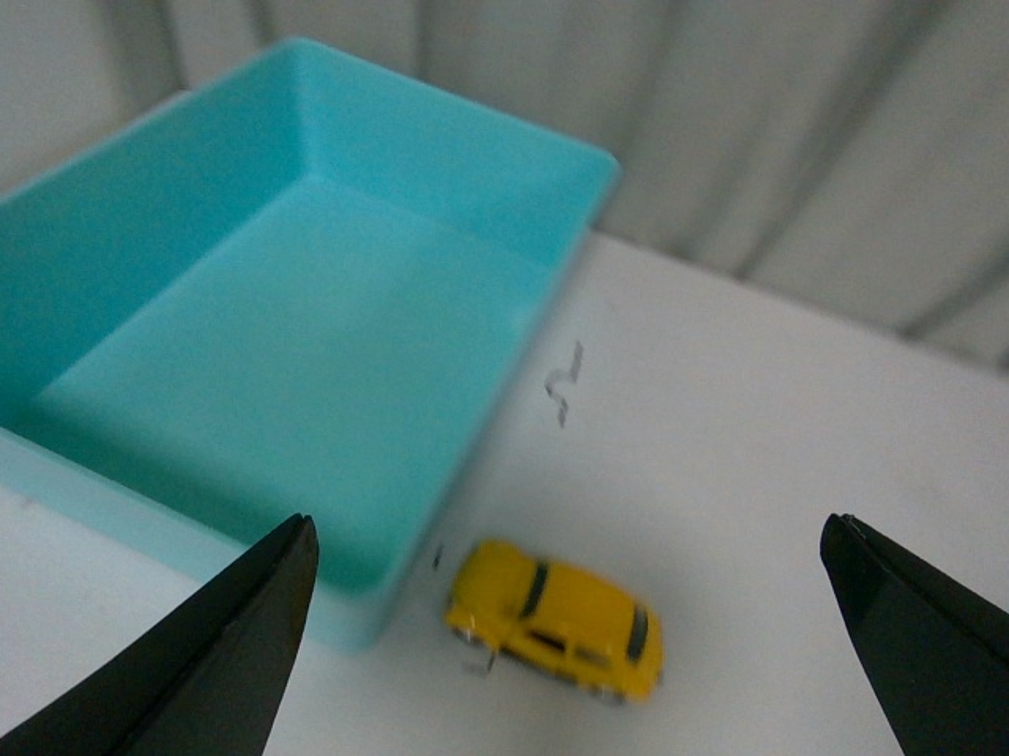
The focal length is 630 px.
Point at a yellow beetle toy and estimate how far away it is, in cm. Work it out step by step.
Location: (554, 622)
Edges: (455, 580), (664, 659)
Span in the image = √((664 − 455)² + (659 − 580)²) = 223 px
Real span ≈ 10.2 cm
Distance from the camera = focal length × real span / span in the image = 630 × 10.2 / 223 = 28.8 cm
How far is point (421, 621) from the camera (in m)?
0.300
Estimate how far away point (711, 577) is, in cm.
35.4
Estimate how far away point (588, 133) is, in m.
0.428
